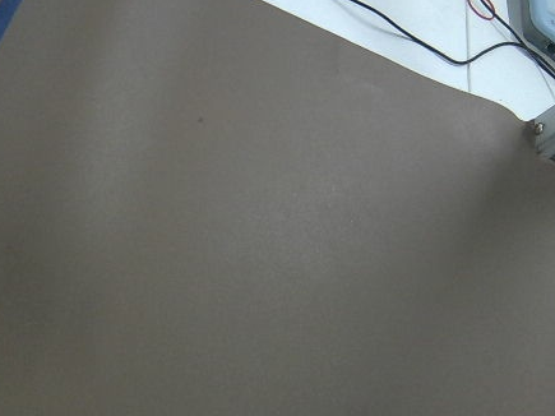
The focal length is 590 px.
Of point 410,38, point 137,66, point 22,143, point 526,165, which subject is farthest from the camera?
point 410,38

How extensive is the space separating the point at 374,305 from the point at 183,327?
0.374ft

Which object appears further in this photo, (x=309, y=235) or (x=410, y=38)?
(x=410, y=38)

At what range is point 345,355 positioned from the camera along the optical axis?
12.38 inches

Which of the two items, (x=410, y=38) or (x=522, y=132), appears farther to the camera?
(x=410, y=38)

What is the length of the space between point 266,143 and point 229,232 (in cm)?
6.8

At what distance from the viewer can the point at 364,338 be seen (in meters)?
0.32

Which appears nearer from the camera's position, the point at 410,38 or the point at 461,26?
the point at 410,38

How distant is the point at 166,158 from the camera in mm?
320

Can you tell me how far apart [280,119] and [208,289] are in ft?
0.41

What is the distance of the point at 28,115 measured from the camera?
0.966 ft

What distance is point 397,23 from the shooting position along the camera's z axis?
2.128 feet

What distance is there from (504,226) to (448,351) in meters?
0.11

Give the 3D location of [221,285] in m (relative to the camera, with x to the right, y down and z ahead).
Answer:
(-0.029, 0.039, 0.301)

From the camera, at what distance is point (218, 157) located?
0.34 metres

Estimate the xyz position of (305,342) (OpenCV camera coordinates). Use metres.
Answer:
(0.014, 0.069, 0.307)

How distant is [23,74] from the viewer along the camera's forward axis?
0.30m

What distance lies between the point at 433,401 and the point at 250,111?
19.4cm

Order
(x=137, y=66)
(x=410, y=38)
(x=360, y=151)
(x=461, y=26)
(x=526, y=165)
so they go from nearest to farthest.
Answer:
(x=137, y=66) → (x=360, y=151) → (x=526, y=165) → (x=410, y=38) → (x=461, y=26)

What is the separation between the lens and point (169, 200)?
309mm

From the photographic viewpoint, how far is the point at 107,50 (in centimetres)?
33.4

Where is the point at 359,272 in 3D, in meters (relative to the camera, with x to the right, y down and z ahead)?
(0.046, 0.037, 0.343)

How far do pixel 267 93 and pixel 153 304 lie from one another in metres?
0.16
